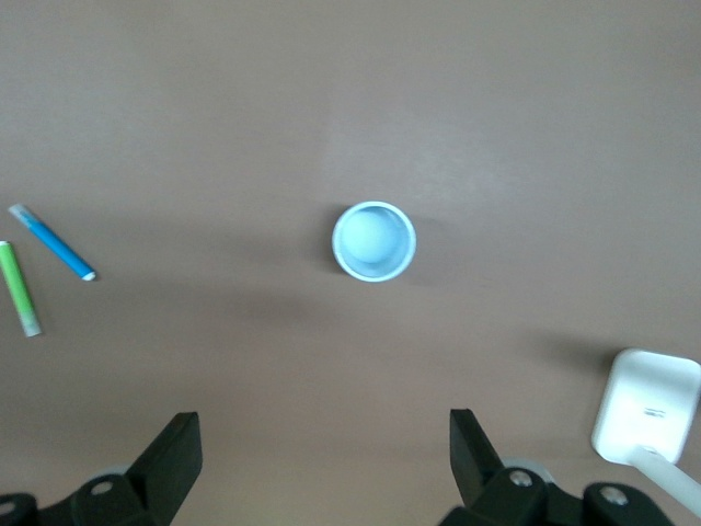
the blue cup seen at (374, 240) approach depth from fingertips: 0.399m.
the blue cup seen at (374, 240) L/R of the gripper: Right.
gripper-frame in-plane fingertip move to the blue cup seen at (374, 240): 0.042m right, 0.045m up.
